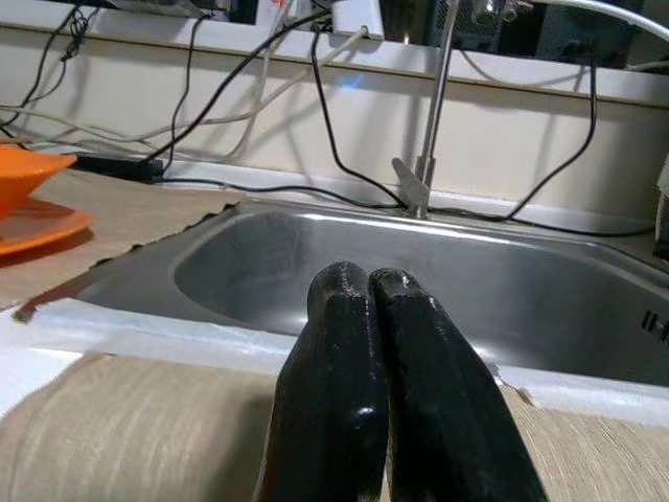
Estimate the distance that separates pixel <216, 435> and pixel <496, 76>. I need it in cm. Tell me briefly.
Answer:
The actual distance between pixel <216, 435> and pixel <496, 76> is close to 60.2 cm.
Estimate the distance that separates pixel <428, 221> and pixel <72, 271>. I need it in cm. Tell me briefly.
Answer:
The actual distance between pixel <428, 221> and pixel <72, 271> is close to 44.6 cm.
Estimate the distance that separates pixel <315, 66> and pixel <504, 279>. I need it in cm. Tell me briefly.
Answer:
The actual distance between pixel <315, 66> and pixel <504, 279> is close to 38.3 cm.
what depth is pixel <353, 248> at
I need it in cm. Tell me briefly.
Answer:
The distance from the camera to pixel <353, 248> is 59.0 cm.
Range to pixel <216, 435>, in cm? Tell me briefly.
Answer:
Pixel <216, 435> appears at a camera distance of 14.2 cm.
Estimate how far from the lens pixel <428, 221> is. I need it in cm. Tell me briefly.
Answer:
Relative to the camera, pixel <428, 221> sits at a depth of 59.4 cm.
